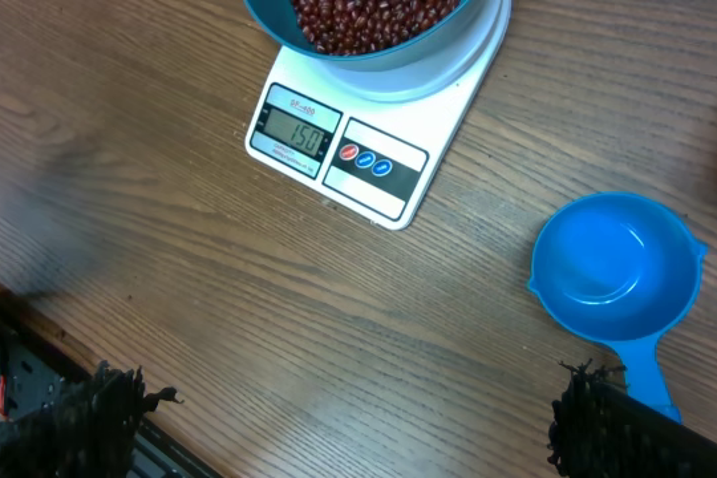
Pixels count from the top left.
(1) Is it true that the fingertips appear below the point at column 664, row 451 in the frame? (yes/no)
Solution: No.
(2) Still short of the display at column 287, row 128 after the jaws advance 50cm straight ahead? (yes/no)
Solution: No.
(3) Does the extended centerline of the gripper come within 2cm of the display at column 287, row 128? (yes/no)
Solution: No.
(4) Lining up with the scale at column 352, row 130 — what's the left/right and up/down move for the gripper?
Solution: That's 0.4cm left and 0.9cm up.
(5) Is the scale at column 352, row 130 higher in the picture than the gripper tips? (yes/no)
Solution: Yes.
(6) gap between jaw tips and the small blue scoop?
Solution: Around 25.8cm, I'd say.
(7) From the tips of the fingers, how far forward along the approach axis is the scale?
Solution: Something like 25.7cm.
